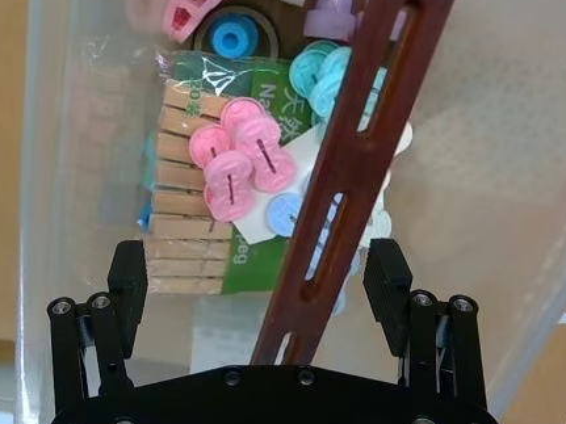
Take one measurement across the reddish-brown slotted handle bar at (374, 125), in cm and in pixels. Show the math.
True span ≈ 1.8 cm
Edge pixels: (335, 110), (399, 135)
Span in the image = √((399 − 335)² + (135 − 110)²) = 69 px
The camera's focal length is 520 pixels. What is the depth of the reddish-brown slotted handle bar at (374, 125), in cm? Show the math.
Distance from the camera = focal length × true span / span in the image = 520 × 1.8 / 69 = 13.6 cm
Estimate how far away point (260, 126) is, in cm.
25.1
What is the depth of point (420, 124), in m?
0.30
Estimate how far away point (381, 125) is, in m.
0.13
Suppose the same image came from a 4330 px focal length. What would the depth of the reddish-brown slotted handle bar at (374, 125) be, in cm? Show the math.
Distance from the camera = focal length × true span / span in the image = 4330 × 1.8 / 69 = 113.0 cm
